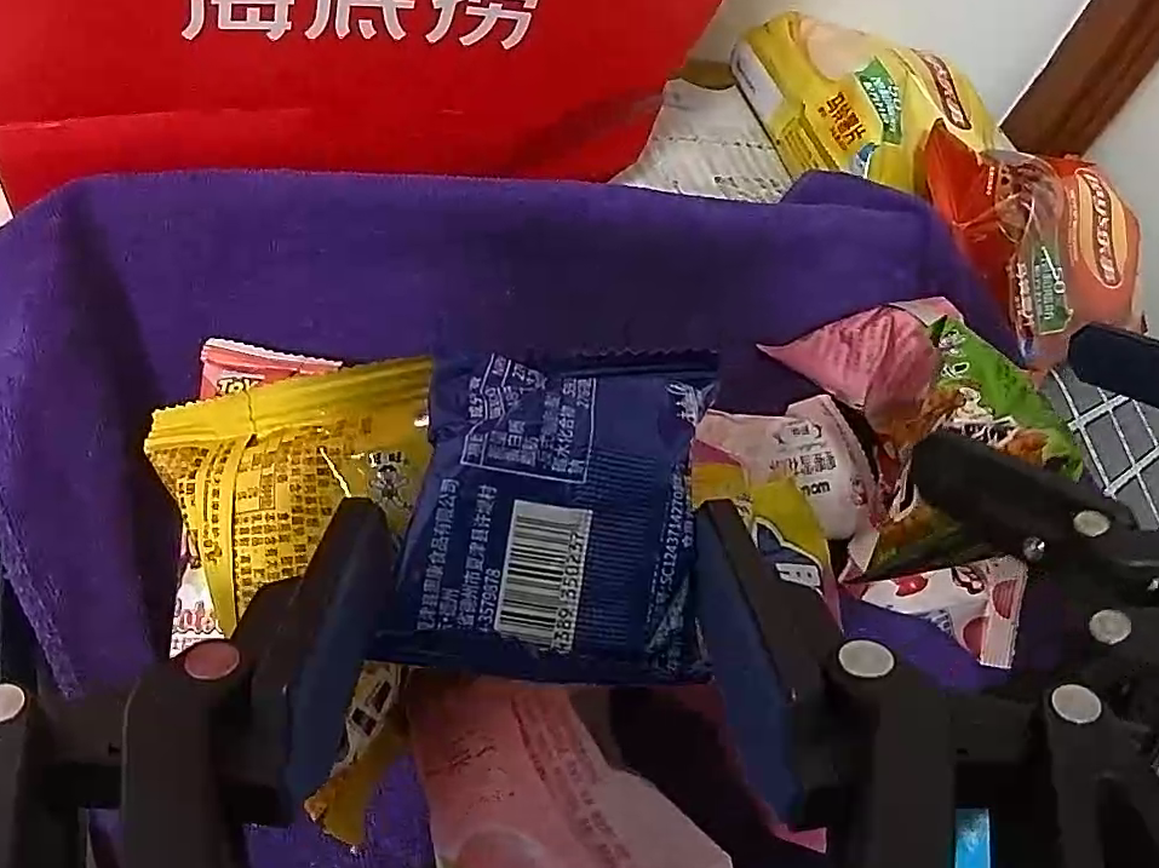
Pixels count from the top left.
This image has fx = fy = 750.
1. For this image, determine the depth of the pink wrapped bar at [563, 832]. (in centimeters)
10.6 centimeters
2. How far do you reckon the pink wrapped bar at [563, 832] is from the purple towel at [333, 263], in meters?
0.161 meters
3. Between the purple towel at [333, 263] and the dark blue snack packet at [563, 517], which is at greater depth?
the purple towel
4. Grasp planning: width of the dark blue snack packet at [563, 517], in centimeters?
4.4 centimeters
